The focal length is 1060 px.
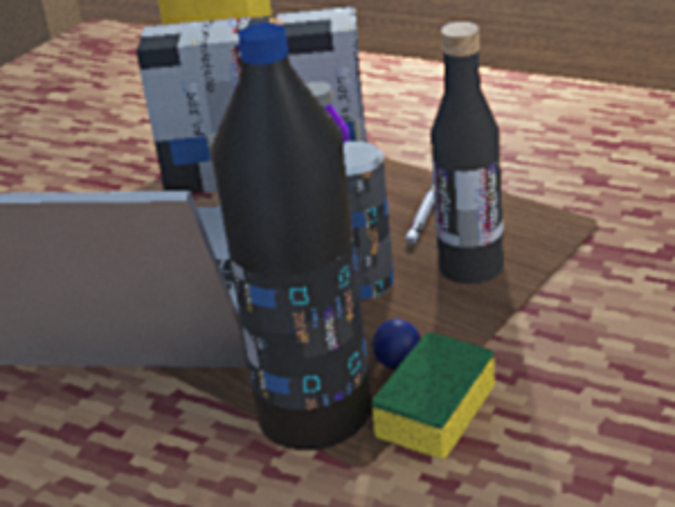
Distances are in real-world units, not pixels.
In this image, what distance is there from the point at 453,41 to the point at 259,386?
1.004 feet

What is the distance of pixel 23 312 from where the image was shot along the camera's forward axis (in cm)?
84.2

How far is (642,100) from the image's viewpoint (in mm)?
1210

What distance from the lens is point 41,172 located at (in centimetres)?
120.6

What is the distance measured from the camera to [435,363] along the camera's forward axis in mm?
803

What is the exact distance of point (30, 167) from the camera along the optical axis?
1.218 metres

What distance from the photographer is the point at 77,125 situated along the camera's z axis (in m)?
1.300

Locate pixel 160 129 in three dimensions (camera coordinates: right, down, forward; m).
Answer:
(-0.180, -0.126, 1.082)

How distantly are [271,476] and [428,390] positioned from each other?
0.128m

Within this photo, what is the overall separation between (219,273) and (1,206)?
6.15 inches

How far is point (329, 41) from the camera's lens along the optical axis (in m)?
1.034

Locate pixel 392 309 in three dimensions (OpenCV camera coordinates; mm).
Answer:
(48, 48, 922)

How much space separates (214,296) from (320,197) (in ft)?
0.500

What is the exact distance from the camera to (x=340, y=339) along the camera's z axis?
750mm

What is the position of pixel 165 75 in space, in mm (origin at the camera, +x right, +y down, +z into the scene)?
(-171, -177, 1049)

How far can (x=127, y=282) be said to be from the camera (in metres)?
0.793
